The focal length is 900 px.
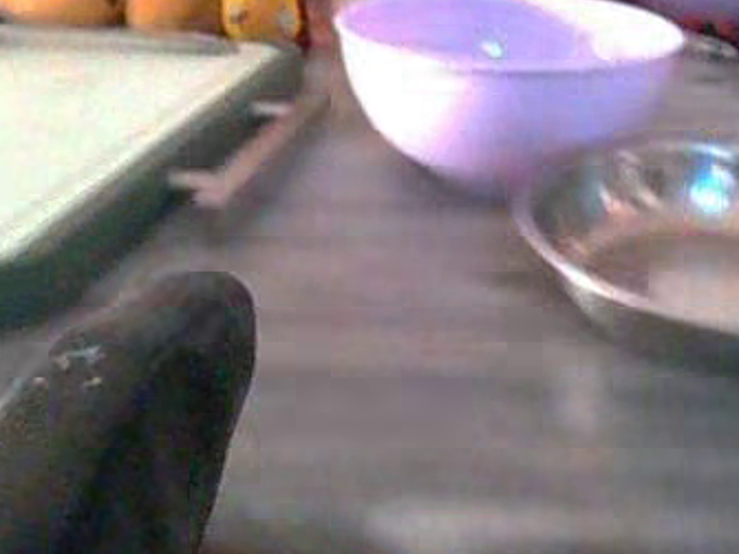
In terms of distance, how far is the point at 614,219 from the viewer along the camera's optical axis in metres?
0.314

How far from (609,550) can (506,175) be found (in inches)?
7.10

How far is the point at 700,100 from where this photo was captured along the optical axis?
1.583ft

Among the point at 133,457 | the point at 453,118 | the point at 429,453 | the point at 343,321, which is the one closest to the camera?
the point at 133,457

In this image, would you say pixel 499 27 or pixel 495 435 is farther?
pixel 499 27

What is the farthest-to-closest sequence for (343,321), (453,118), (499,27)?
(499,27) > (453,118) > (343,321)

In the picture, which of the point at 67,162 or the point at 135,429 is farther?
the point at 67,162

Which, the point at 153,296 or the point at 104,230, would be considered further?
the point at 104,230

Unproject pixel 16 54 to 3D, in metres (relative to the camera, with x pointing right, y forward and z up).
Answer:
(-0.180, 0.485, 0.115)

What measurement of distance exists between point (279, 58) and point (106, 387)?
1.456 ft

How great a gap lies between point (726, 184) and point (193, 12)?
1.206 feet

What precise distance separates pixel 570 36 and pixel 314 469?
279 mm

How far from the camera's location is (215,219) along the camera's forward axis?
0.342 meters

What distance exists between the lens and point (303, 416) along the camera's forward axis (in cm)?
24.4

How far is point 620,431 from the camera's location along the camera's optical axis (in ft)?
0.760

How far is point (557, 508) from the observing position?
212 millimetres

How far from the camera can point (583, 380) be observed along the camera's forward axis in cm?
25.1

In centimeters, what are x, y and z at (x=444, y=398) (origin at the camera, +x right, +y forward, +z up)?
(2.1, 24.7, -3.3)

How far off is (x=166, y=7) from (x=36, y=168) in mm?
246

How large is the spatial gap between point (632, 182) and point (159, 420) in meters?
0.278

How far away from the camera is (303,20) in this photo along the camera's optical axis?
56.4 cm

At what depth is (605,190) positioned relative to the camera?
32.3 centimetres

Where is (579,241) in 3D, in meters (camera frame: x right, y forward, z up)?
(0.073, 0.304, 0.012)
